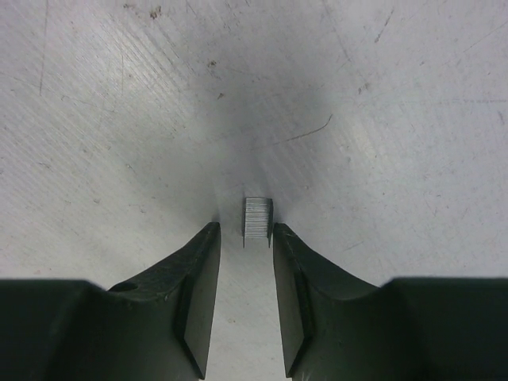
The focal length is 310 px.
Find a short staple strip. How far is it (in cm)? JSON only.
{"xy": [257, 216], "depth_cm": 14.6}
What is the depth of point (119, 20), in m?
0.102
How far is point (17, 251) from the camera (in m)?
0.153
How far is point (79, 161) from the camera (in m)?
0.128
